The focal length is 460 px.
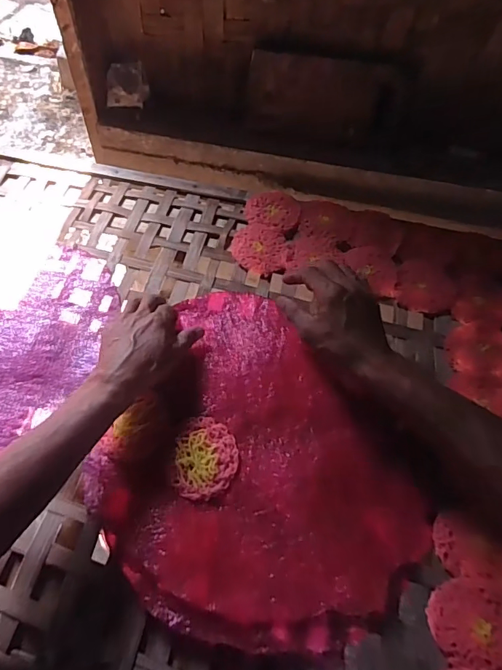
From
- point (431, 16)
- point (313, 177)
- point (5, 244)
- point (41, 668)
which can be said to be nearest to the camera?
point (41, 668)

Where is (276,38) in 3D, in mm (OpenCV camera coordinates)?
(44, -521, 773)

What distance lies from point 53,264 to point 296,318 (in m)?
0.344

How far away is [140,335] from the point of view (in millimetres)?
471

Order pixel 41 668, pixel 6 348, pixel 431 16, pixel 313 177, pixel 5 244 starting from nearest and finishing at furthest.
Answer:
pixel 41 668 < pixel 6 348 < pixel 5 244 < pixel 431 16 < pixel 313 177

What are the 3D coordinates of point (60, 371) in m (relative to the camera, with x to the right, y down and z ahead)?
(-0.230, 0.042, 0.530)

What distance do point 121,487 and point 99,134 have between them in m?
0.749

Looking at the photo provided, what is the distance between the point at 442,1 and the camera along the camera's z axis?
27.39 inches

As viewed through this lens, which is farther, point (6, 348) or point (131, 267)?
point (131, 267)

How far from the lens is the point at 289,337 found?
55.9cm

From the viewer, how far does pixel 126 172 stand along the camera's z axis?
0.687m

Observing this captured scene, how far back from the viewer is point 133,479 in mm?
473

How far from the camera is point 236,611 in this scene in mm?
434

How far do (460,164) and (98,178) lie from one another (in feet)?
2.193

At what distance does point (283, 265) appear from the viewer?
625mm

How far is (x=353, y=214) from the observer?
65.5 cm

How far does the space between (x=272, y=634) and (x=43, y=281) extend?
46.9cm

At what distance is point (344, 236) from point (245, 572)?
434 mm

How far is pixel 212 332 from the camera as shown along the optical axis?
1.857 ft

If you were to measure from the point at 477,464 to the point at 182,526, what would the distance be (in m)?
0.267

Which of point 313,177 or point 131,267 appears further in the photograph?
point 313,177

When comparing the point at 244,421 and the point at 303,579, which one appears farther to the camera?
the point at 244,421

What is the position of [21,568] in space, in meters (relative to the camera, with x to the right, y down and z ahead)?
(-0.224, 0.225, 0.439)
